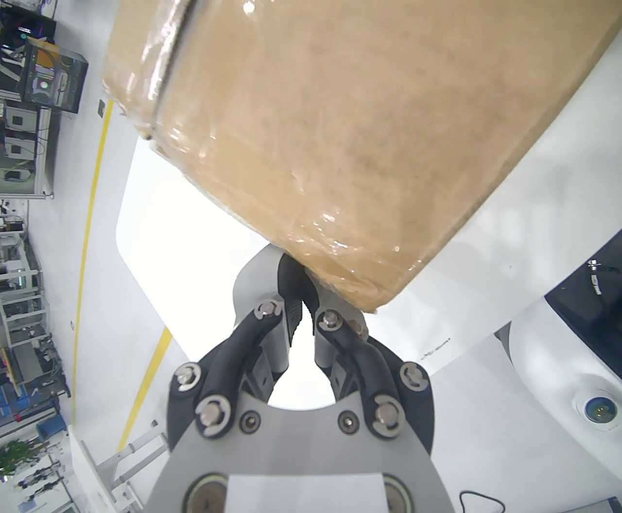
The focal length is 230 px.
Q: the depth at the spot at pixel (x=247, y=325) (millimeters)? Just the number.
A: 86
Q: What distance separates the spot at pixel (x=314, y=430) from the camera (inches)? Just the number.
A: 2
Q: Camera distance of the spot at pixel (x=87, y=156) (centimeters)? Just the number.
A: 189
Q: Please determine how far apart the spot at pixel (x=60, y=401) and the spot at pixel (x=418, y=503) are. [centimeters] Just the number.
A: 599
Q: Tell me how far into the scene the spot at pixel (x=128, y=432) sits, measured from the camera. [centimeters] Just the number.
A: 222
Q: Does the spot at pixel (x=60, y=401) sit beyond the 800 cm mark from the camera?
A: No
